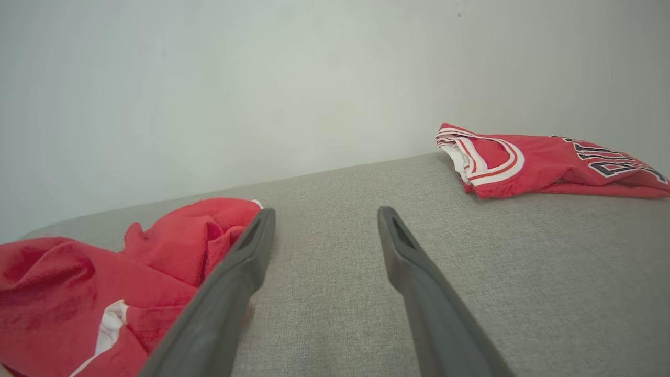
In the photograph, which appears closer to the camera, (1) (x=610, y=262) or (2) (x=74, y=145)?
(1) (x=610, y=262)

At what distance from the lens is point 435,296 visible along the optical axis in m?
0.070

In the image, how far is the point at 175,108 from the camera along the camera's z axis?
54.1 centimetres

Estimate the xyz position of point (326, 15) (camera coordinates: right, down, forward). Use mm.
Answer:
(-18, -350, 465)

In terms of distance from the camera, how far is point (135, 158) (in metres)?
0.594

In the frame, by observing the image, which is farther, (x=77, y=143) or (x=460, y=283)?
(x=77, y=143)

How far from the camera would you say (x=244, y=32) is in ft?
1.562

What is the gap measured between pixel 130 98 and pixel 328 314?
63.4 centimetres

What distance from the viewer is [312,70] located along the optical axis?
508mm

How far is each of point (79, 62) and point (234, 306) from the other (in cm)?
73.2

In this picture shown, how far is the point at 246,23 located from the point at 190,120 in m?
0.229

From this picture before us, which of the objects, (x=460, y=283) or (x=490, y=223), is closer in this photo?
(x=460, y=283)

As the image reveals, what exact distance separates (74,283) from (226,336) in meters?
0.203

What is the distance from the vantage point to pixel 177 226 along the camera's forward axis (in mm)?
228

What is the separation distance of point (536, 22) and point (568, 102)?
0.183 meters

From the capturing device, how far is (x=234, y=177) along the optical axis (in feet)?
2.024

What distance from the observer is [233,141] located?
575 mm

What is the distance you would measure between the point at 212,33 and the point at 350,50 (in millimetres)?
264

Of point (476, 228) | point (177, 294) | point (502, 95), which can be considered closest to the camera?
point (177, 294)

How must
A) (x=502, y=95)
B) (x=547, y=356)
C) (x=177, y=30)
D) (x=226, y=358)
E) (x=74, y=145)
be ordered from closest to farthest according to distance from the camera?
1. (x=226, y=358)
2. (x=547, y=356)
3. (x=177, y=30)
4. (x=502, y=95)
5. (x=74, y=145)

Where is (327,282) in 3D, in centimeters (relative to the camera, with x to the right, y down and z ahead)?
(-0.7, 6.4, 21.6)

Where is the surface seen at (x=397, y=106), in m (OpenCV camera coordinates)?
(0.129, -0.212, 0.539)

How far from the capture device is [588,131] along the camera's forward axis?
0.553 meters
